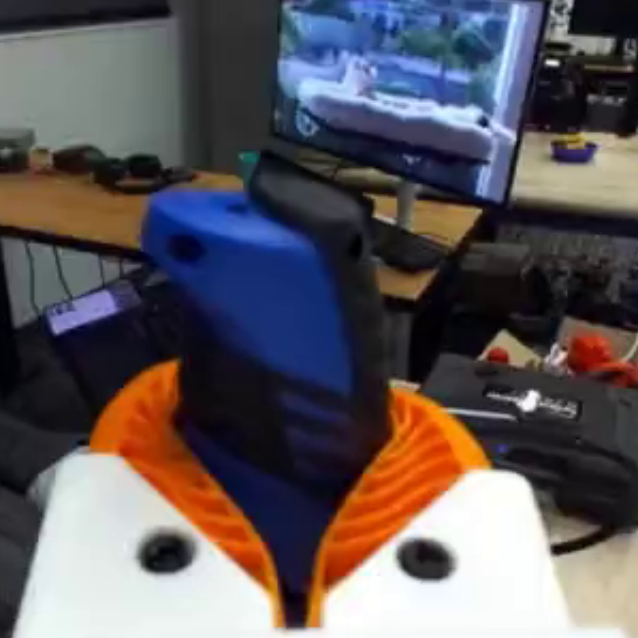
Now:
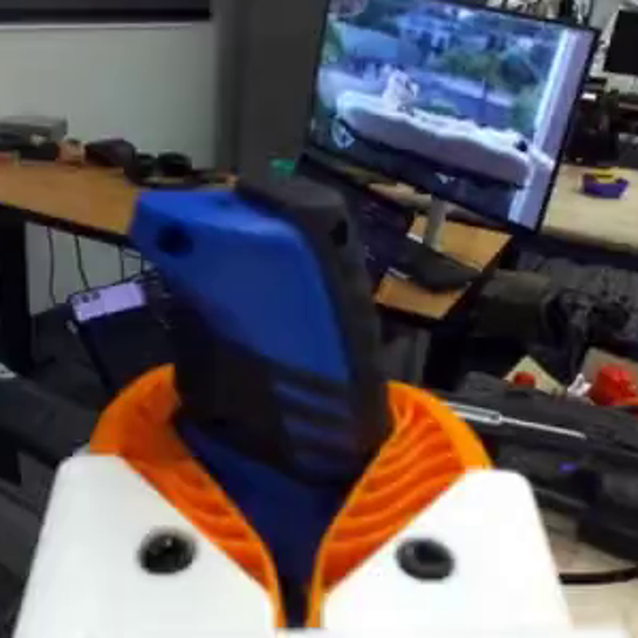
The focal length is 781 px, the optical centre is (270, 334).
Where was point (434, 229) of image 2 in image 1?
[405, 210]
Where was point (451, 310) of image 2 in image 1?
[427, 289]
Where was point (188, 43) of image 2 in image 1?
[151, 43]
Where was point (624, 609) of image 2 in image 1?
[603, 574]
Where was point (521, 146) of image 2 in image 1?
[483, 121]
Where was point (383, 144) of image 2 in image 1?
[347, 129]
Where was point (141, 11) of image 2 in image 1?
[99, 13]
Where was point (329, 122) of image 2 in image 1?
[293, 112]
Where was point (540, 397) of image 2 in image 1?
[513, 374]
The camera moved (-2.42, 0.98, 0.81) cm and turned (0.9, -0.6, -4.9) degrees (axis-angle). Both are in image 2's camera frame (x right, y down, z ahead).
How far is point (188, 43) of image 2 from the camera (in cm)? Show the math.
In image 1: (151, 43)
Lens distortion: small
Corrected for the turn = (151, 43) rotated by (-0.9, 0.6, 4.9) degrees = (185, 49)
Shift in y = 49 - 43 = 6 px, too small to triangulate
Estimated depth ≈ 332.2 cm
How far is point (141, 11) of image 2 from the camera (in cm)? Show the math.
In image 1: (99, 13)
Lens distortion: small
Corrected for the turn = (99, 13) rotated by (-0.9, 0.6, 4.9) degrees = (136, 15)
Shift in x = 136 - 141 = -5 px, too small to triangulate
Estimated depth ≈ 304.9 cm
